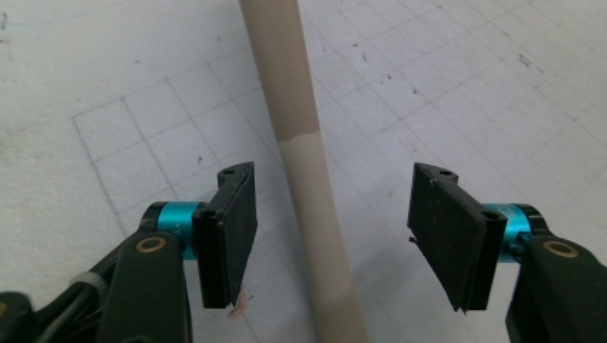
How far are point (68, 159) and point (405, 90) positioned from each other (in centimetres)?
14.5

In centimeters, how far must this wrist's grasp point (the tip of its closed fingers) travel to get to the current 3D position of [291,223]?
1.8

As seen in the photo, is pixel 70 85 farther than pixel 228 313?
Yes

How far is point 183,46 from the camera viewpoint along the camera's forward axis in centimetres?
14.6

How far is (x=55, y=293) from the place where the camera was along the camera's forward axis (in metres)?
0.095

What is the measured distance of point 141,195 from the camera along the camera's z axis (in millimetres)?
112

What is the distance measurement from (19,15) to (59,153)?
8.2cm

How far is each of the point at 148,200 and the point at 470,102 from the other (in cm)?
14.9

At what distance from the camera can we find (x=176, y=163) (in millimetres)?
119

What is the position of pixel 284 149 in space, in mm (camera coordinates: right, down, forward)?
(-8, -9, 123)

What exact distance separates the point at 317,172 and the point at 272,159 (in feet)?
0.067

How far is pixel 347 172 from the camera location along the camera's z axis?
126mm

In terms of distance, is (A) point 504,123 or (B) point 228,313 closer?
(B) point 228,313

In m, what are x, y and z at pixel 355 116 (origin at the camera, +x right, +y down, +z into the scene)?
(0.023, -0.025, 0.139)

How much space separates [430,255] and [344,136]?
6.4cm

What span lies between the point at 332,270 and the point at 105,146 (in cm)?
9.7

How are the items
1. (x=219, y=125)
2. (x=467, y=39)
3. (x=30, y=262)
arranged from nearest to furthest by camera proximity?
(x=30, y=262) → (x=219, y=125) → (x=467, y=39)

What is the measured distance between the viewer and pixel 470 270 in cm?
6.7

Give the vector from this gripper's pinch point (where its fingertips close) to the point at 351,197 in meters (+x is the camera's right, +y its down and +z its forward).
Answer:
(0.009, 0.003, 0.007)

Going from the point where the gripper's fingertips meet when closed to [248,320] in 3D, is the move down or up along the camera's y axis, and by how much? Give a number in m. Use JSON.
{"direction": "down", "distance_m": 0.040}

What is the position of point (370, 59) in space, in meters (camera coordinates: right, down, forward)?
(0.033, -0.057, 0.156)

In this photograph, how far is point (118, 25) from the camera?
14.7cm

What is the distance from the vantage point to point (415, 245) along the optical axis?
11.5 cm

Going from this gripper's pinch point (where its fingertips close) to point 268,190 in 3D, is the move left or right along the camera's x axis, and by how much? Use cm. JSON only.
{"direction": "left", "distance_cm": 2.3}

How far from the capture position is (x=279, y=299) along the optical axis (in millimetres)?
101

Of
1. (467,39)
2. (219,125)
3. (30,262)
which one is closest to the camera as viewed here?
(30,262)
